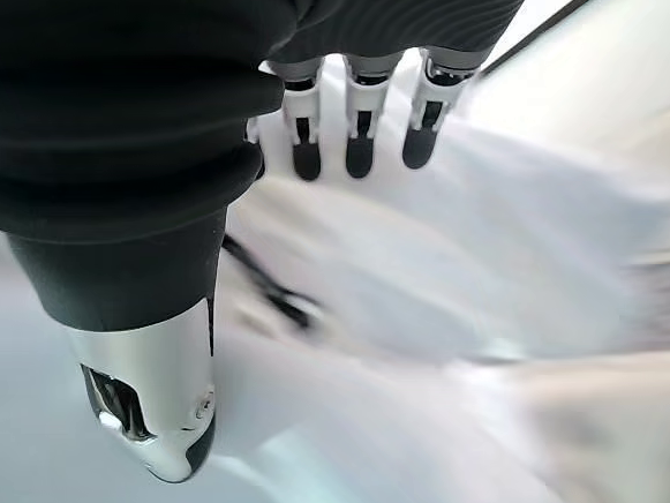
(1) The point at 488,8 vs the point at 182,298: is the first one farther from the camera?
Solution: yes
(2) camera to the point at 117,234 distance pls
Measure in m.
Solution: approximately 0.05 meters
(3) Depth to the point at 183,302, please. Measure in m.
Solution: approximately 0.06 meters
(4) Please tell me the depth of the point at 162,472 as seen from the camera. Measure in m.
Solution: approximately 0.07 meters
(5) Give me the direct distance from the point at 117,234 to the point at 183,302. Measure in m.
Solution: approximately 0.02 meters
